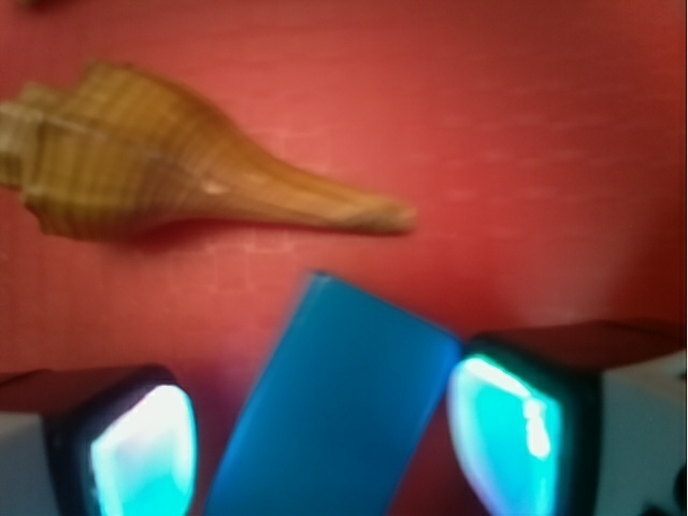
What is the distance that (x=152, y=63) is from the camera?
78 millimetres

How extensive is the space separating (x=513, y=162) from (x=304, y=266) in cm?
5.1

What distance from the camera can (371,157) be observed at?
0.077 metres

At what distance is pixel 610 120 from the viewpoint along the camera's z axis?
76 mm

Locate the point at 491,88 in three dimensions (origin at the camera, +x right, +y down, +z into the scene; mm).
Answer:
(37, -39, 77)

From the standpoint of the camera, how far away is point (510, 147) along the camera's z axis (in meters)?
0.076

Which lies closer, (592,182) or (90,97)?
(90,97)

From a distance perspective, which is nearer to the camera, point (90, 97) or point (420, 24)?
point (90, 97)

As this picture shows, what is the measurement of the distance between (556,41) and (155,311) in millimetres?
110

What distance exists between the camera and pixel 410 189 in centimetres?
7.6

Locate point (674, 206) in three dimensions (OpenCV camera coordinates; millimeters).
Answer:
(83, -13, 76)

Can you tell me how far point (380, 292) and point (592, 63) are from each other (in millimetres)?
74

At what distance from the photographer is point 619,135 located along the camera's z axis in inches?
2.99

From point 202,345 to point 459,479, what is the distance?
6.4cm

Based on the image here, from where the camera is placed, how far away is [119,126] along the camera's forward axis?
0.169 ft

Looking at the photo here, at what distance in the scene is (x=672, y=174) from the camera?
0.076 meters

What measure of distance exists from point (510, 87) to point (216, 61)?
6.6 cm

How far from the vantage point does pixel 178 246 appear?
0.251 ft

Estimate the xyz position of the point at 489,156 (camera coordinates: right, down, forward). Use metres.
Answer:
(0.036, -0.023, 0.076)

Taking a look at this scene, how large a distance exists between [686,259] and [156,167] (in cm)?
11.5
